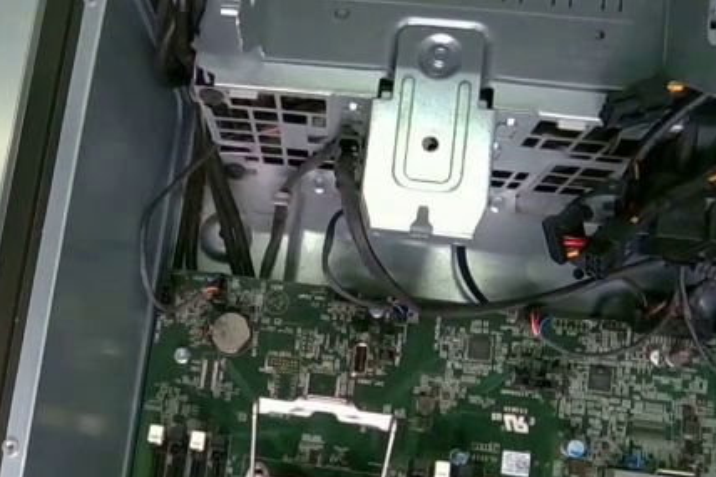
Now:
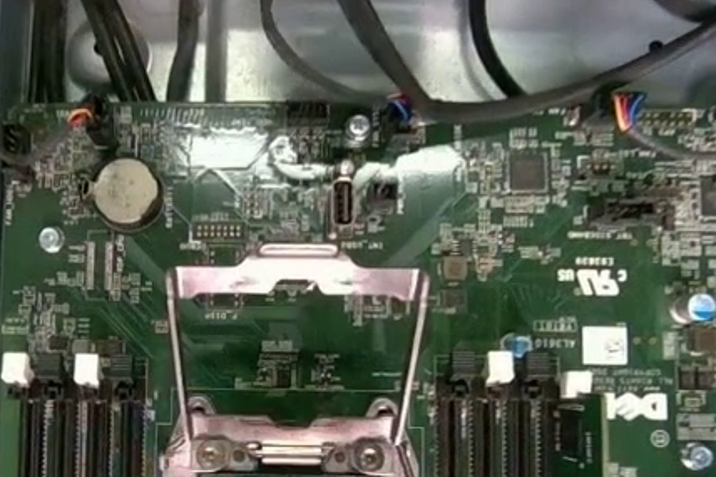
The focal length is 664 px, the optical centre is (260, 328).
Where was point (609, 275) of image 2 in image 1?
[523, 419]
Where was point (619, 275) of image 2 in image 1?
[530, 420]
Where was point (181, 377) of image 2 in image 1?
[253, 455]
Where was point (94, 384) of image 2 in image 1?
[200, 449]
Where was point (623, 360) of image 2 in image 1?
[526, 474]
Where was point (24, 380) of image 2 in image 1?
[159, 441]
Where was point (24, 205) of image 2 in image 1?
[167, 331]
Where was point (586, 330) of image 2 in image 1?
[505, 452]
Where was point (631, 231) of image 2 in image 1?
[541, 394]
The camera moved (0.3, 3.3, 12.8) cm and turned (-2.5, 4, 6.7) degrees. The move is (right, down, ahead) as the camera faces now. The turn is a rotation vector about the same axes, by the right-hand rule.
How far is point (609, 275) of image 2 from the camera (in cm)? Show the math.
In image 1: (523, 419)
Lens distortion: small
With the camera's turn undone = (523, 419) rotated by (2.5, -4, -6.7) degrees = (477, 360)
Disparity in x = 477 − 609 = -132 px
Pixels from centre = 477 − 260 = 217 px
Depth = (focal length × move right − pixels from centre × move ahead) / disparity = (664 × 0.3 − 217 × 12.8) / (-132) = (199.2 − 2777.6) / (-132) = -2578.4 / (-132) = 19.5 cm
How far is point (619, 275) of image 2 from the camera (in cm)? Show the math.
In image 1: (530, 420)
Lens distortion: small
With the camera's turn undone = (530, 420) rotated by (2.5, -4, -6.7) degrees = (483, 360)
Disparity in x = 483 − 619 = -136 px
Pixels from centre = 483 − 260 = 223 px
Depth = (focal length × move right − pixels from centre × move ahead) / disparity = (664 × 0.3 − 223 × 12.8) / (-136) = (199.2 − 2854.4) / (-136) = -2655.2 / (-136) = 19.5 cm
